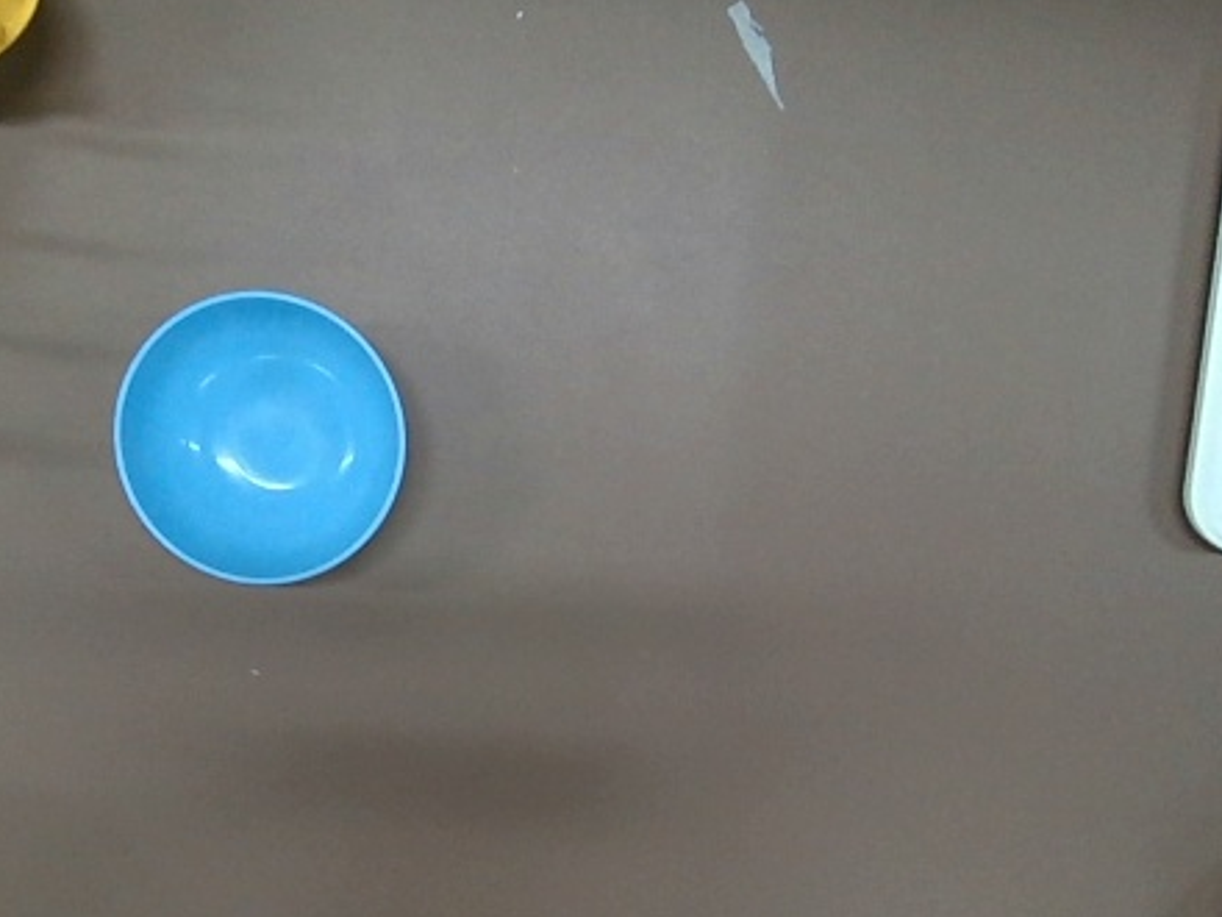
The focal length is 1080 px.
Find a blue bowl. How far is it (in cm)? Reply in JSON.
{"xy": [259, 418], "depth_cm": 53.1}
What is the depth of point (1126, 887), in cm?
59.0
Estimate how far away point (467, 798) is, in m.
0.579
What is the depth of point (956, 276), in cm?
53.4
